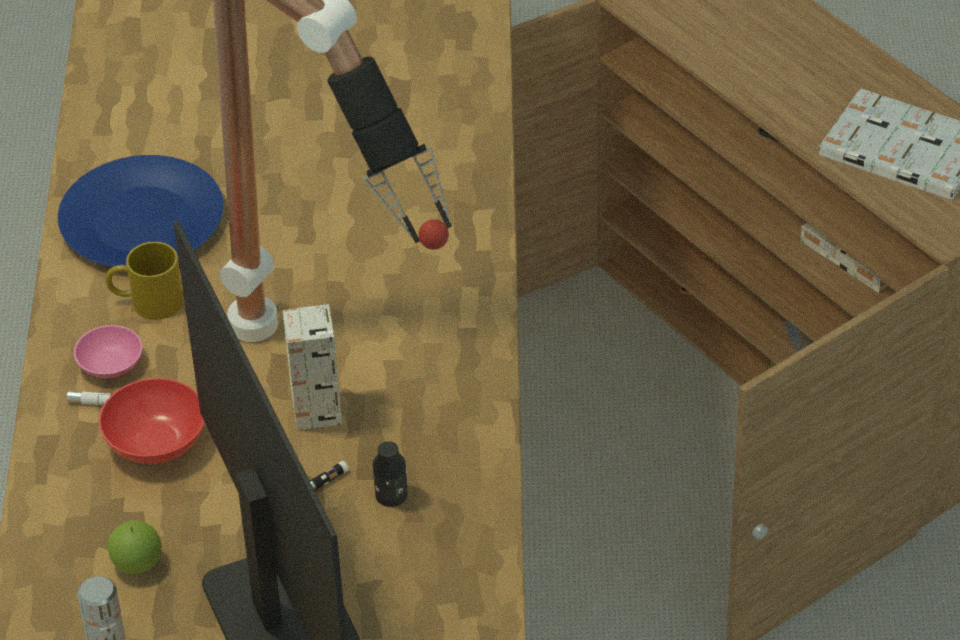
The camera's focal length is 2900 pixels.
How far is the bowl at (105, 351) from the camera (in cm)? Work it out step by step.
Real size ≈ 10.1 cm
Endpoints: (74, 351), (141, 351)
Size in the image = 141 - 74 = 67 px
Depth = focal length * real size / size in the image = 2900 * 10.1 / 67 = 437.2 cm
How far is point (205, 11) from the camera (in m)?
4.993
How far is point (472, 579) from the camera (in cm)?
408.1
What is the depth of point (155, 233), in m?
4.596
